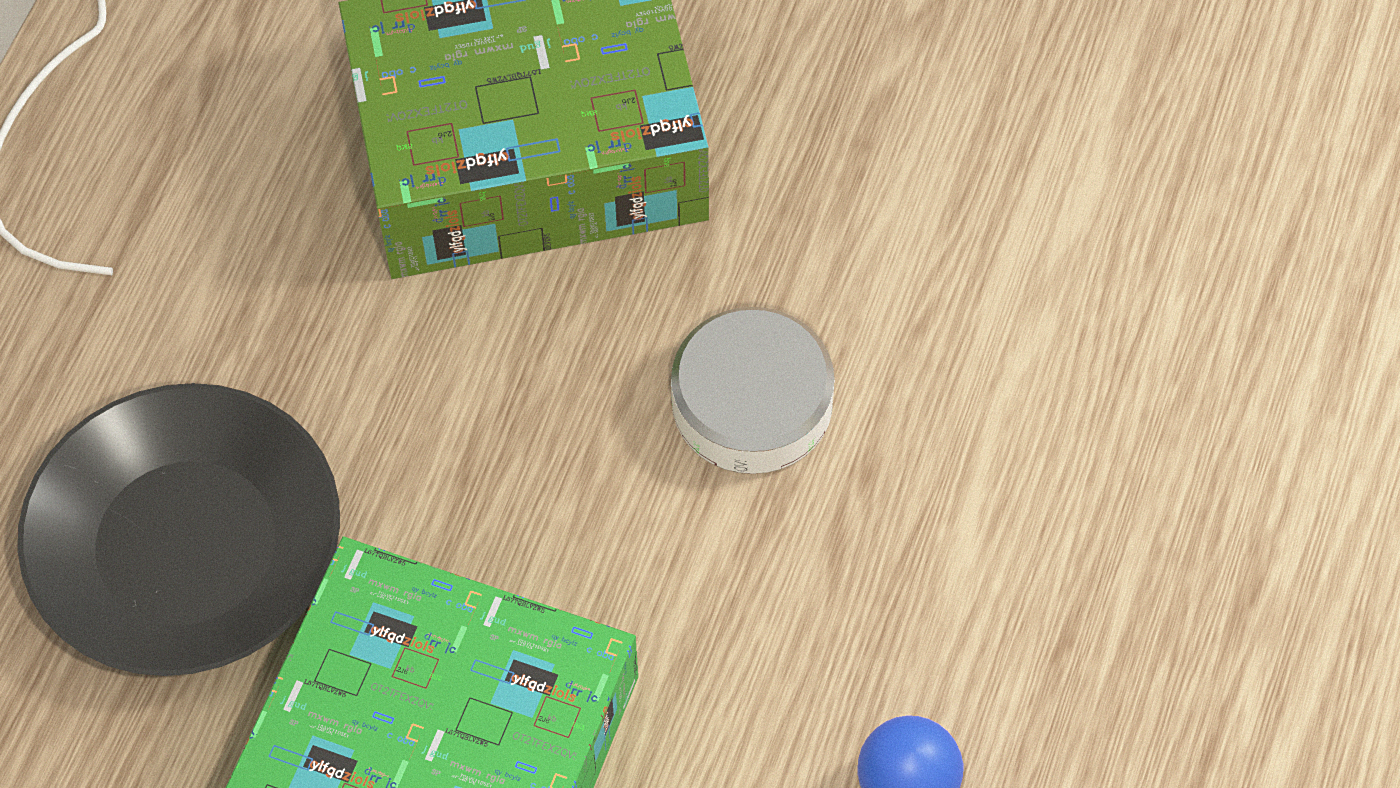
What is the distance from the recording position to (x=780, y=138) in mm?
1625

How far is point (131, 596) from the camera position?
58.85 inches

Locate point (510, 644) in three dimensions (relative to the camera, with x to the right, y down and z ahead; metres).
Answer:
(-0.092, 0.122, 1.425)

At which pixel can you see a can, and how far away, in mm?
(752, 390), 1512 mm

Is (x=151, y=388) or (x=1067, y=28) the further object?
(x=1067, y=28)

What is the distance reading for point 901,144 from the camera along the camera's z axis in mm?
1623

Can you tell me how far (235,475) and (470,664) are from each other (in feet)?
0.626

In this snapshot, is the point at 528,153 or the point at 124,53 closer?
the point at 528,153

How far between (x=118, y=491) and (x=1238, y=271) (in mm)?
610

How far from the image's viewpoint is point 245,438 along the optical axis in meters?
1.527

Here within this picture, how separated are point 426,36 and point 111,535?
313 mm

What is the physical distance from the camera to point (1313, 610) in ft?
4.892

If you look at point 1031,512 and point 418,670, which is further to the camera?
point 1031,512

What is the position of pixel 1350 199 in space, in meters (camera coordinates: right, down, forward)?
(0.357, -0.107, 1.604)

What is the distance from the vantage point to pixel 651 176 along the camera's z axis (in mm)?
1547

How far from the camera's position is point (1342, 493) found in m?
1.521

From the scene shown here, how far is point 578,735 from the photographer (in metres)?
1.403

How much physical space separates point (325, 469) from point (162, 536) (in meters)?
0.092
